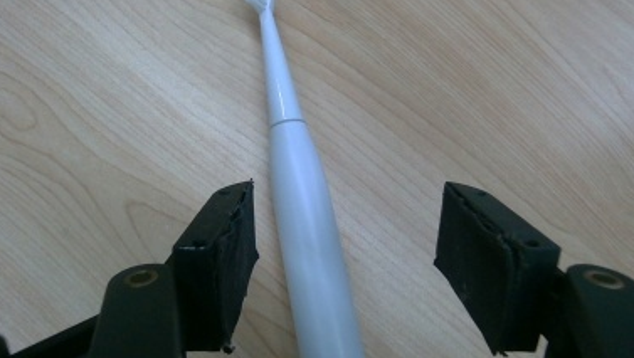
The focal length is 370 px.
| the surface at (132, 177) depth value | 159 mm |
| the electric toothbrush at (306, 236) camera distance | 148 mm |
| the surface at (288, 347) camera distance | 153 mm |
